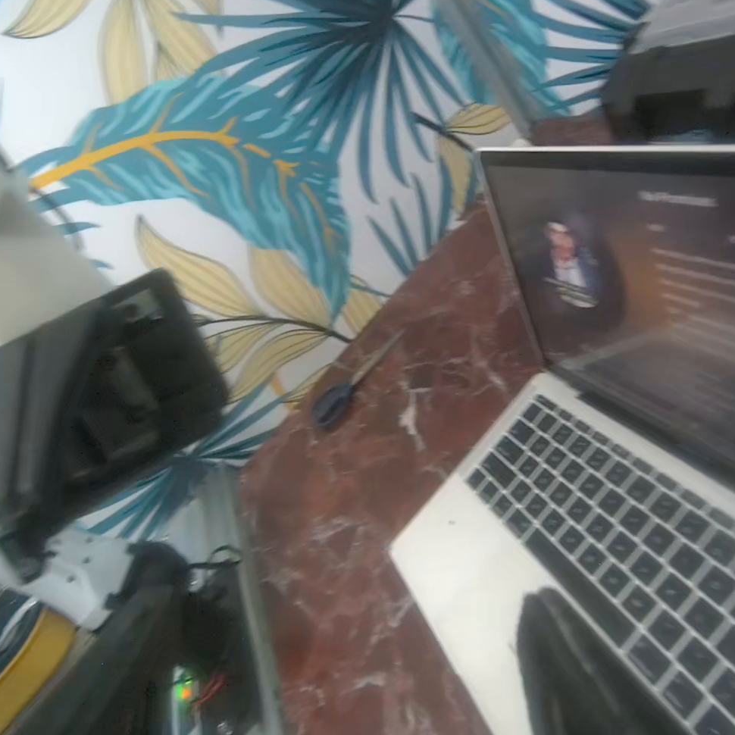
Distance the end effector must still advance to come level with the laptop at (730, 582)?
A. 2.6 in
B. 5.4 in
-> B
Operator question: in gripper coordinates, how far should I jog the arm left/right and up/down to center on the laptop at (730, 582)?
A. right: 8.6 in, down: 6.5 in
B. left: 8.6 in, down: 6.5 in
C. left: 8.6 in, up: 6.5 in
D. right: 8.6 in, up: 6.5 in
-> A
